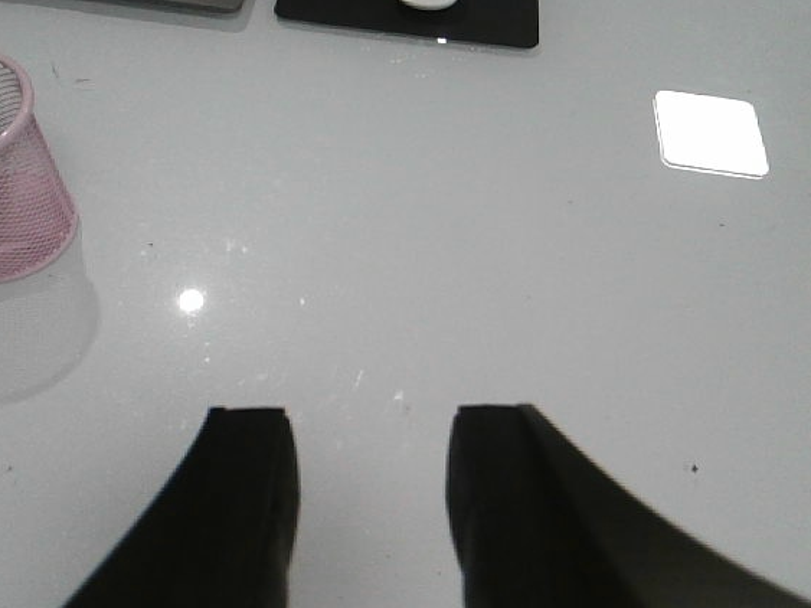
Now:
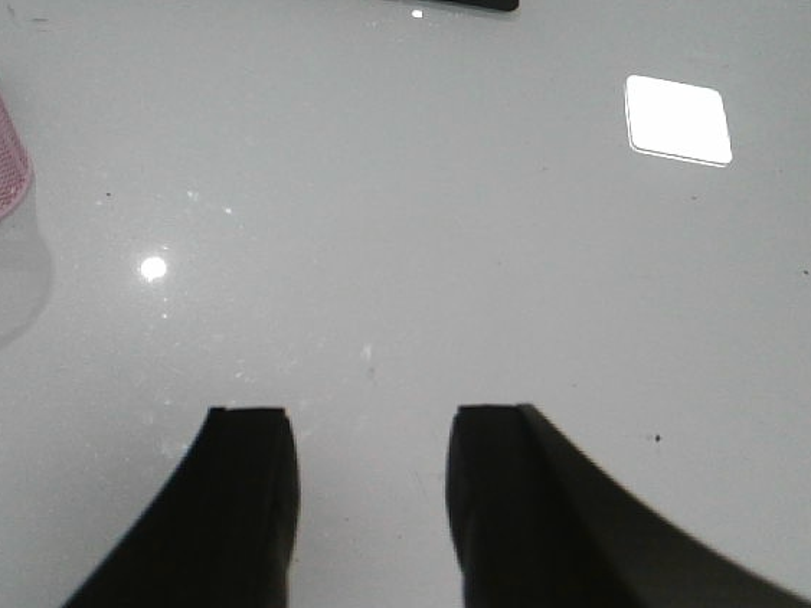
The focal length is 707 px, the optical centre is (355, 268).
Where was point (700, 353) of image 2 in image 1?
[733, 372]
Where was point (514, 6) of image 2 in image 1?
[535, 43]
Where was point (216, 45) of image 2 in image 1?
[248, 93]
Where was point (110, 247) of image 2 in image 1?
[150, 286]
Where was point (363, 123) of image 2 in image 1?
[388, 159]
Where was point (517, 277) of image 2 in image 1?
[543, 302]
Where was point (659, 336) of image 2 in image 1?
[689, 356]
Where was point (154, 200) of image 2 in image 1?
[191, 241]
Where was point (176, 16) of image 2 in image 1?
[210, 68]
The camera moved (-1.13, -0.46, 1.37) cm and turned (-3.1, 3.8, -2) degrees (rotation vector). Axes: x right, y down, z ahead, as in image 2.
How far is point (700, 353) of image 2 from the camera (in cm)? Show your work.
In image 1: (733, 372)
Lens distortion: small
With the camera's turn undone = (733, 372) rotated by (3.1, -3.8, 2) degrees = (669, 342)
Parallax in x = 669 − 700 = -31 px
Pixels from centre = 669 − 355 = 314 px
Depth = (focal length × move right − pixels from centre × move ahead) / parallax = (707 × (-1.13) − 314 × 1.37) / (-31) = (-798.91 − 430.18) / (-31) = -1229.09 / (-31) = 39.6 cm
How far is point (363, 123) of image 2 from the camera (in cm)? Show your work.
In image 1: (388, 159)
Lens distortion: small
With the camera's turn undone = (388, 159) rotated by (3.1, -3.8, 2) degrees = (346, 120)
Parallax in x = 346 − 363 = -17 px
Pixels from centre = 346 − 355 = -9 px
Depth = (focal length × move right − pixels from centre × move ahead) / parallax = (707 × (-1.13) − (-9) × 1.37) / (-17) = (-798.91 − (-12.33)) / (-17) = -786.58 / (-17) = 46.3 cm
